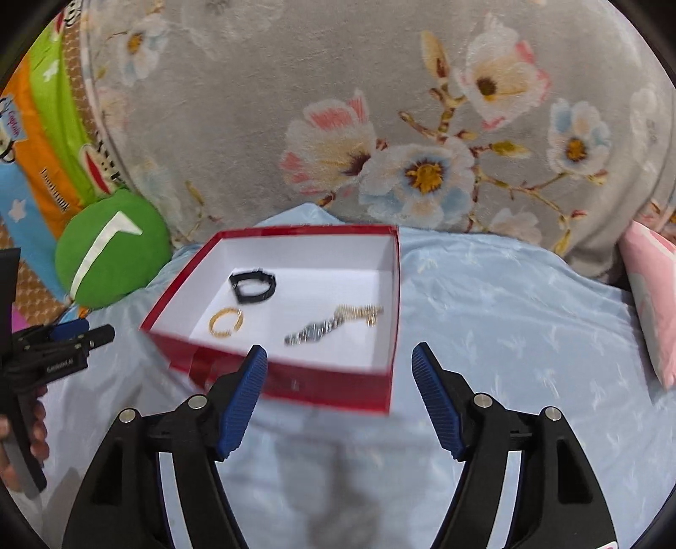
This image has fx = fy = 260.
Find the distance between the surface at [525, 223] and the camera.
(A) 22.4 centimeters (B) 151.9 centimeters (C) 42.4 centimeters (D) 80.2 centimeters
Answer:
(C)
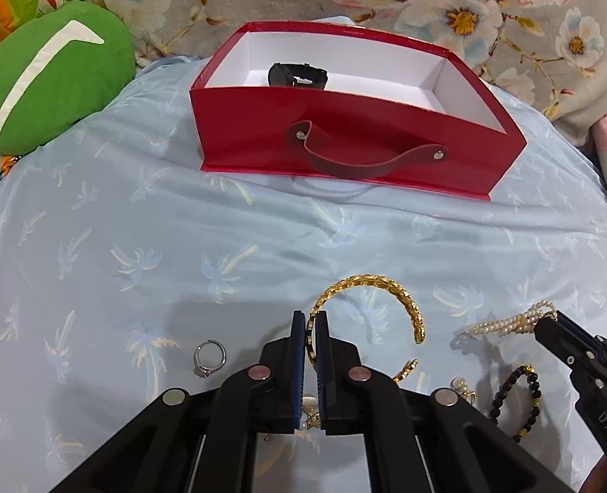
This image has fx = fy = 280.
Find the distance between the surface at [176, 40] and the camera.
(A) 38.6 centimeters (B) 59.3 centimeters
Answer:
(A)
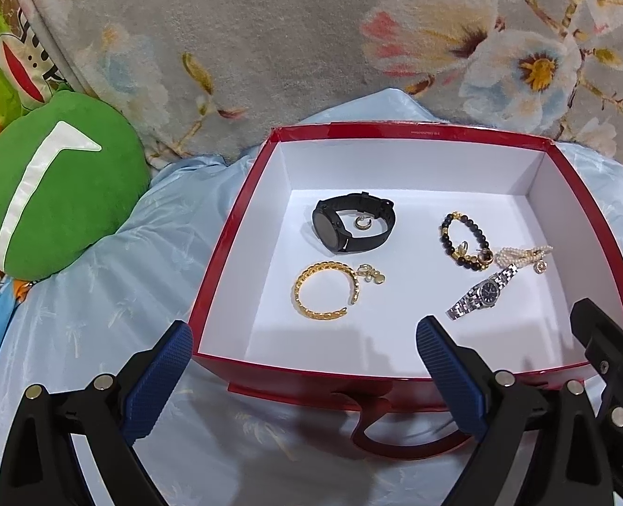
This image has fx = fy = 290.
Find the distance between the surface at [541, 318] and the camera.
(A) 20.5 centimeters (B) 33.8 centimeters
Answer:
(A)
